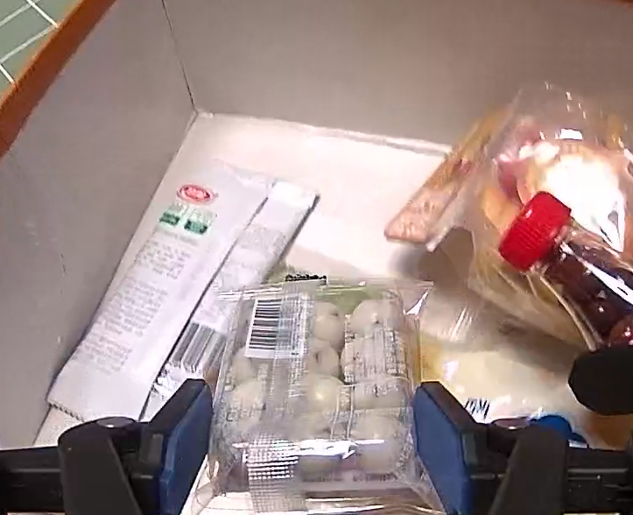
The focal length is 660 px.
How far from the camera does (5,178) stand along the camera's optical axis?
7.98 inches

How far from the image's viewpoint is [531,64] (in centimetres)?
24.8

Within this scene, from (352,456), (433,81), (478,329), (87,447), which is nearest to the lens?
(87,447)

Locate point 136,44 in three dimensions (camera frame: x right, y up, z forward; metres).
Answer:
(-0.078, 0.092, 0.264)

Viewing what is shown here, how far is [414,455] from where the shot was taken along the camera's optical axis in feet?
0.447

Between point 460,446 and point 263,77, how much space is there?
233 mm

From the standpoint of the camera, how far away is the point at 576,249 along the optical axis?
15.6cm

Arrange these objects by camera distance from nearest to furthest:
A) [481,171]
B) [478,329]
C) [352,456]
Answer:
1. [352,456]
2. [481,171]
3. [478,329]

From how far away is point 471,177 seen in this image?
0.209 m

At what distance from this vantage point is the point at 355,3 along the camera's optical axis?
0.250 meters

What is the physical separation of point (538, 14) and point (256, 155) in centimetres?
15.2

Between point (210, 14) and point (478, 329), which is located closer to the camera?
point (478, 329)

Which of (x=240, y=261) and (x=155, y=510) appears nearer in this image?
(x=155, y=510)

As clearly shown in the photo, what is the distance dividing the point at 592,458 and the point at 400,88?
8.69 inches

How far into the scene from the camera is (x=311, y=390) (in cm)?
14.9

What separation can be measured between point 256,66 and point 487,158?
137 mm

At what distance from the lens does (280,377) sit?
0.152m

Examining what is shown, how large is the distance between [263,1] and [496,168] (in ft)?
0.424

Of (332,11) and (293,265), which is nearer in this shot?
(332,11)

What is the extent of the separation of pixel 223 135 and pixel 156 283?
0.306 ft

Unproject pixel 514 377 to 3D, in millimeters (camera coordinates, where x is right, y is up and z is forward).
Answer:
(66, -41, 210)

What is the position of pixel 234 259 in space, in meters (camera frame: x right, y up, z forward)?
(-0.035, -0.001, 0.275)

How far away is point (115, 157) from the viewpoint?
0.268 metres
